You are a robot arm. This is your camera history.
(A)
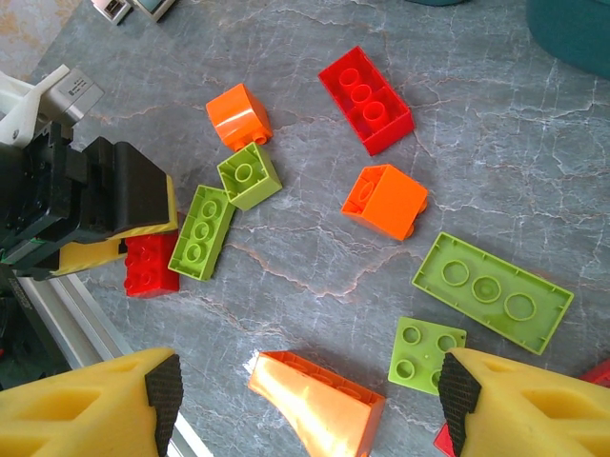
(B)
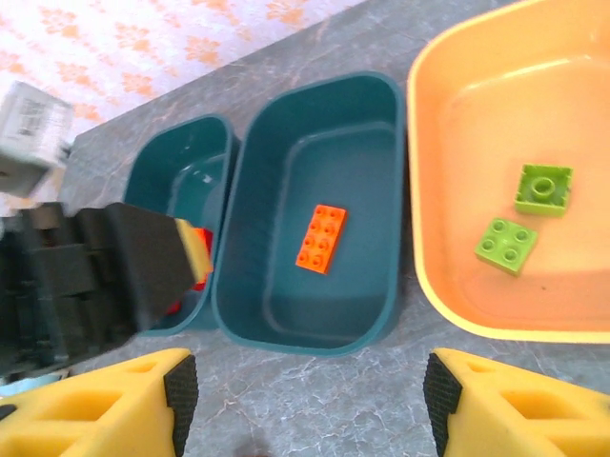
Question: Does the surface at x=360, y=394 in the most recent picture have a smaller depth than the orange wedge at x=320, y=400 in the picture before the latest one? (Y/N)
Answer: N

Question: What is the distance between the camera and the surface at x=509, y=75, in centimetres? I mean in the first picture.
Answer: 21.4 centimetres

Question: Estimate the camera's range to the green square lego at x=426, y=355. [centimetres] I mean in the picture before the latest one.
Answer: 17.3 centimetres

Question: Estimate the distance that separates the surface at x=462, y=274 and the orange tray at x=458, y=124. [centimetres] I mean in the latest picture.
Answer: 13.7 centimetres

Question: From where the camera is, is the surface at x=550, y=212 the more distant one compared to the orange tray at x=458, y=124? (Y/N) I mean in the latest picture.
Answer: N

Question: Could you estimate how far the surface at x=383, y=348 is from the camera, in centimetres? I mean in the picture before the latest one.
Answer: 20.1 centimetres

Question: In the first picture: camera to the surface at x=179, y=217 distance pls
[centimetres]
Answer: 28.8 centimetres

